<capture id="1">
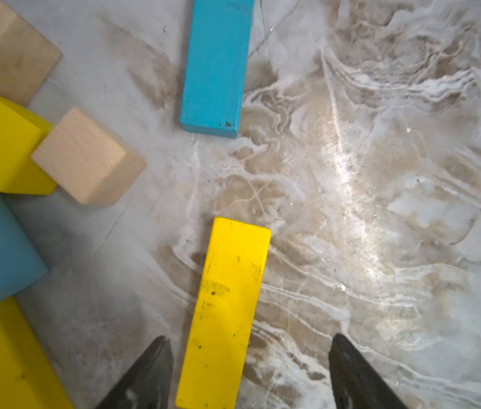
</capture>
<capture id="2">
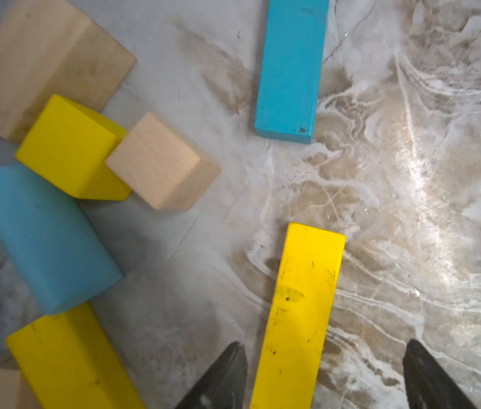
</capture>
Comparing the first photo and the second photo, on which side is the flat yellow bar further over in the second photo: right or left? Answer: right
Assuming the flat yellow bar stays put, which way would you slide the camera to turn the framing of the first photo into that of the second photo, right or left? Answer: left
